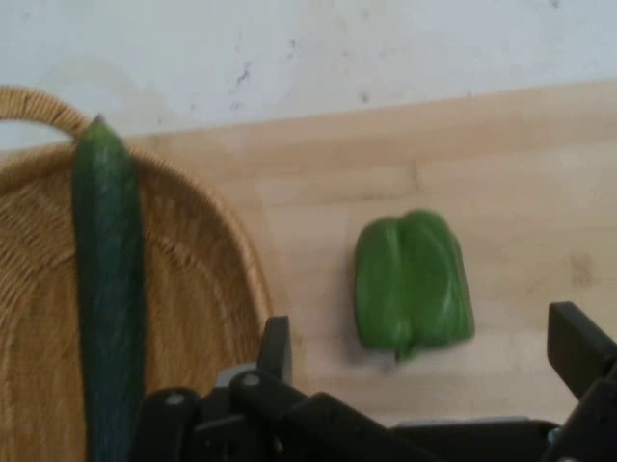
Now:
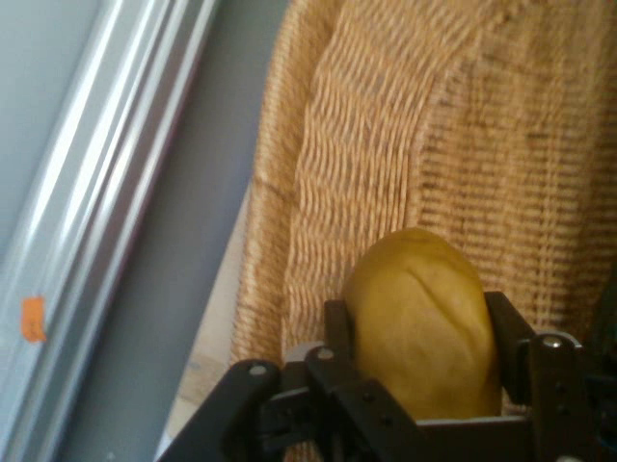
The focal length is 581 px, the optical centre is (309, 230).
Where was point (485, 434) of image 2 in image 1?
on the gripper
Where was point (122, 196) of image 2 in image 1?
out of view
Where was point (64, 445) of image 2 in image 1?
out of view
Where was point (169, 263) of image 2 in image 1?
out of view
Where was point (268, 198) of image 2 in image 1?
out of view
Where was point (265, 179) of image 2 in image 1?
out of view
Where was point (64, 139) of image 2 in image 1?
out of view
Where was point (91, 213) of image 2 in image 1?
out of view
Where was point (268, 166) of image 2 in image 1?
out of view
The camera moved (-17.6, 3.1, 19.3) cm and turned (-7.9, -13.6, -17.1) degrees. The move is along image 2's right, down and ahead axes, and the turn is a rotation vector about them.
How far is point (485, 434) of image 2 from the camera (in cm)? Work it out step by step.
Same point in image 1: it moves with the camera, so can't triangulate
Depth: about 11.0 cm
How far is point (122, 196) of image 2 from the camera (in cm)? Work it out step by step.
Same point in image 1: out of view, so can't triangulate
Depth: about 43.1 cm
